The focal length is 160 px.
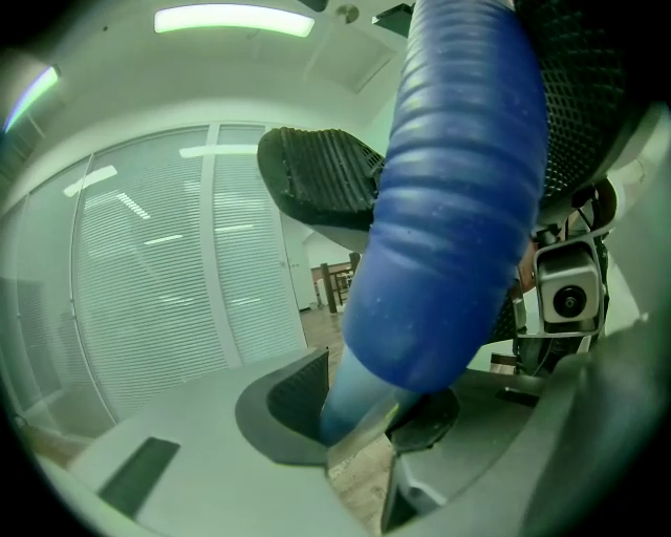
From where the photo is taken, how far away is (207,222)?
2.755 ft

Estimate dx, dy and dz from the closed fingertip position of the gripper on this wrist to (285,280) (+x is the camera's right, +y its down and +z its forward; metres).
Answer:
(-0.400, 0.024, 0.970)

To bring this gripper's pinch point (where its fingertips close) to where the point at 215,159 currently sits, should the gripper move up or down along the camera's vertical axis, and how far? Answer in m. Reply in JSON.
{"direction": "up", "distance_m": 0.892}

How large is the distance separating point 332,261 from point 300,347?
391.3 cm

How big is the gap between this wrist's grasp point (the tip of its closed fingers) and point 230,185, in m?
1.335

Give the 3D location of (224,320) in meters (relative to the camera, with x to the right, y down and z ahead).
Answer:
(-0.734, 0.321, 0.843)

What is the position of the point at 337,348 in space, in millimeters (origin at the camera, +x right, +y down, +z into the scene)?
(-65, 1218, 2286)

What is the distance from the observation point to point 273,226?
107.1 cm

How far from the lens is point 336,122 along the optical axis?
135.4cm

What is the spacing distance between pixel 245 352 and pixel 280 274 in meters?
0.587

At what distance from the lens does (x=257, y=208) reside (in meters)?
1.026

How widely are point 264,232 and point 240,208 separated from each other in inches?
9.83

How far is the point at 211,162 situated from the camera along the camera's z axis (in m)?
0.856

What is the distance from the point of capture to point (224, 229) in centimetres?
90.4

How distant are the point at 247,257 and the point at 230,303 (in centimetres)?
32.4

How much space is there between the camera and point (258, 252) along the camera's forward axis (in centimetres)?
100.7

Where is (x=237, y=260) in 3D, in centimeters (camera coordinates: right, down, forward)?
(-68.2, -5.9, 93.2)

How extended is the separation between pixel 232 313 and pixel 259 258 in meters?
0.403

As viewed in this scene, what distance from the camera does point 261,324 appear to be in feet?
3.163

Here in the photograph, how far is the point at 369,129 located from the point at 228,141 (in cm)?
139.2

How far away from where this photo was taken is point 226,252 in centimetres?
90.3
